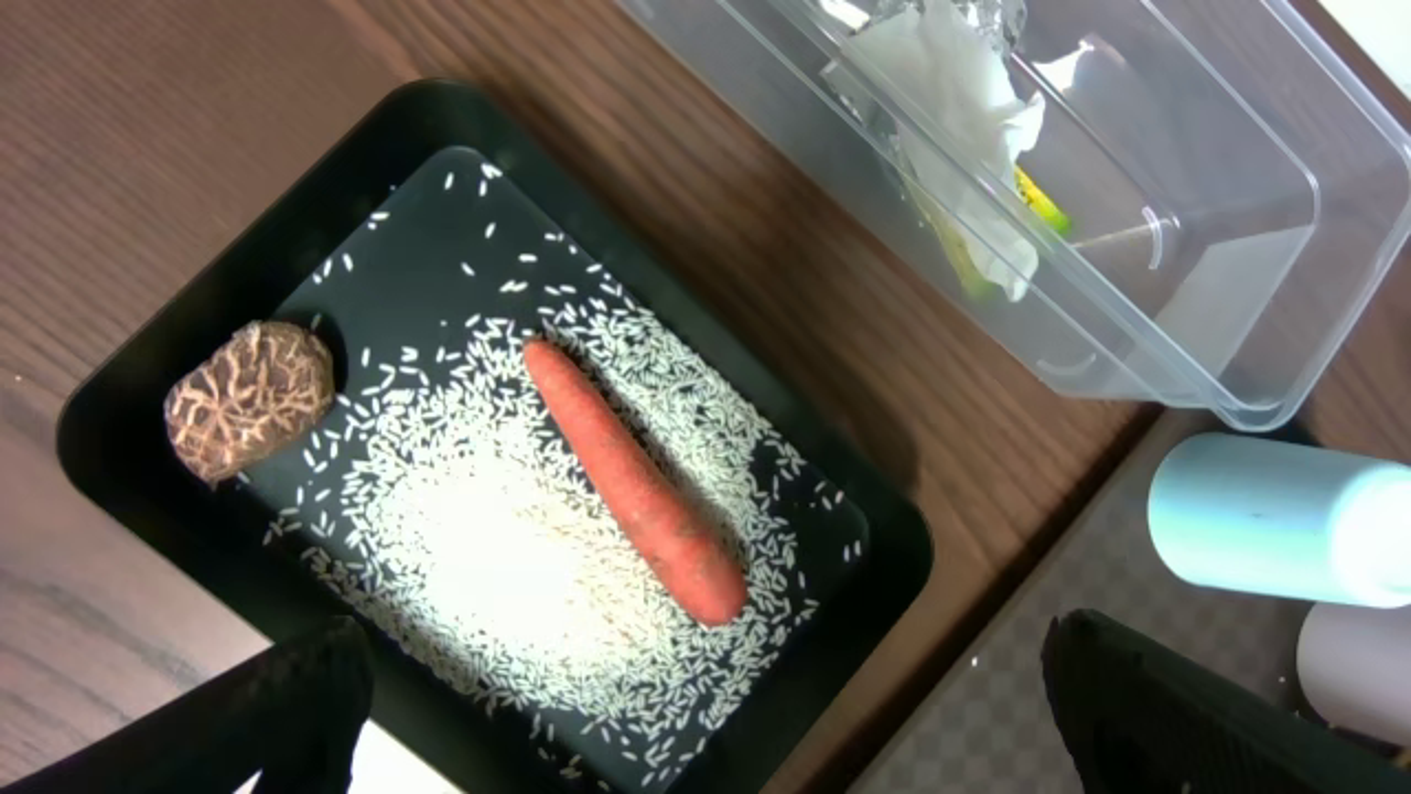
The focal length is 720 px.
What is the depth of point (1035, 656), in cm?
33.8
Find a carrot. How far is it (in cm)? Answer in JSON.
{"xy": [673, 539], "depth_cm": 27.7}
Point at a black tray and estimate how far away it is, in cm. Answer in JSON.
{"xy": [199, 526], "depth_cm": 26.5}
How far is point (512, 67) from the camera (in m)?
0.297
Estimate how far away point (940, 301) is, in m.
0.334
